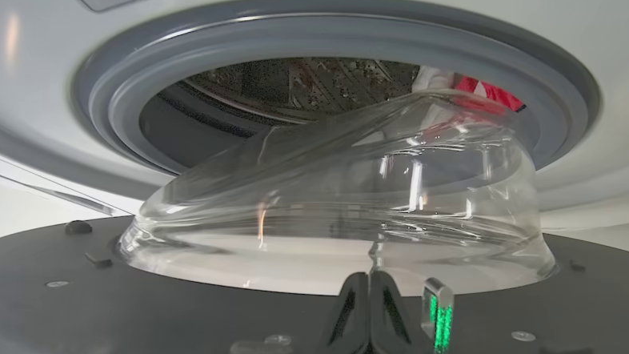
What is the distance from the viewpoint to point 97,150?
0.30 m

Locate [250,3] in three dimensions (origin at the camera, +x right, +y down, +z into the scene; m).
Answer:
(-0.020, -0.056, 0.137)

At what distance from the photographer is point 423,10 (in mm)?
134

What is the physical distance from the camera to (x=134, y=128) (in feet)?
0.77

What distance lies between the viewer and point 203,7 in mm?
140

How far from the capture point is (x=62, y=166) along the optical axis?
0.32 metres

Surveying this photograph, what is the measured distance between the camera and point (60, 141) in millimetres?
282

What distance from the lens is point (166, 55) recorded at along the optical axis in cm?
16.8

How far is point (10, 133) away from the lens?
0.27m

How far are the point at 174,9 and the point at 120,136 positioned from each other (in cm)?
12.3

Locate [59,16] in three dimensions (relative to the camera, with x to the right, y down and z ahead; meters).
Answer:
(-0.088, -0.055, 0.149)

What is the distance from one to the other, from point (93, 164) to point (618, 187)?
442 mm

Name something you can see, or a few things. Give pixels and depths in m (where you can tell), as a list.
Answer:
- glass bowl [342,195]
- steel drum [278,88]
- grey gasket [109,99]: 0.208 m
